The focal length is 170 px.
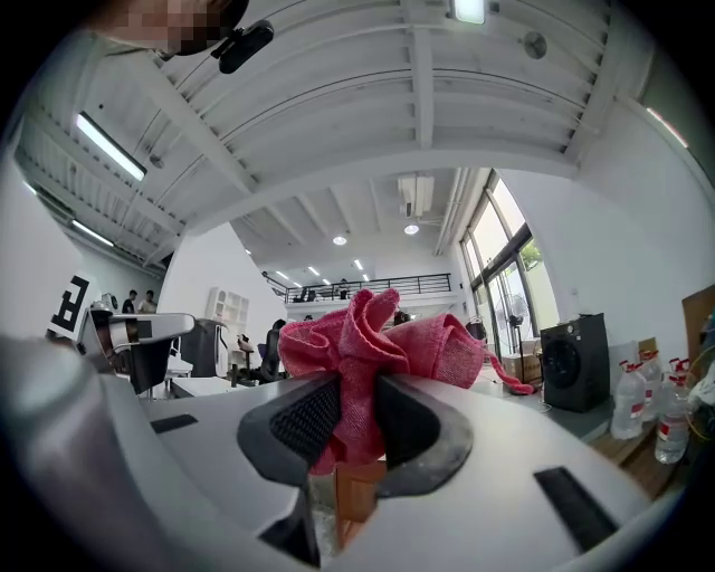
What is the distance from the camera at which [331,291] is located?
729.9cm

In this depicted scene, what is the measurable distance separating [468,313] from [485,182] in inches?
148.78

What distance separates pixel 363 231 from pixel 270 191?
5861 mm

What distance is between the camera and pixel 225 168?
3.878 ft

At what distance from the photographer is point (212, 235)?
2.875 meters

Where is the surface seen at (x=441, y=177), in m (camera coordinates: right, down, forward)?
(2.332, -3.114, 3.976)

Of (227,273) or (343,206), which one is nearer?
(227,273)

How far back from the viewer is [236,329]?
3338 millimetres

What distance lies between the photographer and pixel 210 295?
114.45 inches

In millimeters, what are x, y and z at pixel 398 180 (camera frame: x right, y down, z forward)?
(1099, -3005, 4205)

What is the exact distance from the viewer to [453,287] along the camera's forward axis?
5.848 meters

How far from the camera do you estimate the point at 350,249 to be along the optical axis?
729.3 cm

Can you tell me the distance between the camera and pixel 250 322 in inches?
148.71

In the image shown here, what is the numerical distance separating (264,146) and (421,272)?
621.4 centimetres

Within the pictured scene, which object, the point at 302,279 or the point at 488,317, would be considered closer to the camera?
the point at 488,317

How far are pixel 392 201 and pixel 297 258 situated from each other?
4.929 meters

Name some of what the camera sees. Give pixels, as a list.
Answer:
- red cloth [374, 342]

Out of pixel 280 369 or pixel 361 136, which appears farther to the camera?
pixel 280 369
